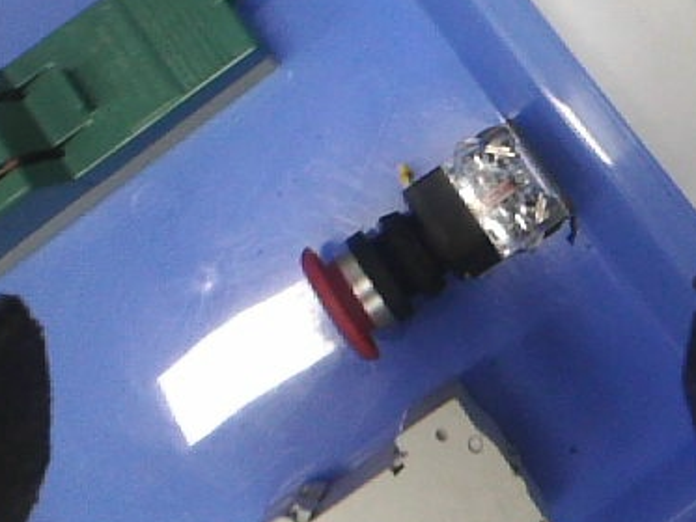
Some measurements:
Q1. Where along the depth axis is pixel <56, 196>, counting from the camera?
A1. Maybe 277 mm.

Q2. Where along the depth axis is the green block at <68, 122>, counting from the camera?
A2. Maybe 274 mm.

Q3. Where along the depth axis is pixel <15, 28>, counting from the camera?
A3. Maybe 307 mm.

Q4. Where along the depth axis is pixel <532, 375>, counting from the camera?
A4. Maybe 288 mm.

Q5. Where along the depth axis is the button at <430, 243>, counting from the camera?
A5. Maybe 264 mm.

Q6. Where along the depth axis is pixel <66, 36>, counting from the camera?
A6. Maybe 276 mm.

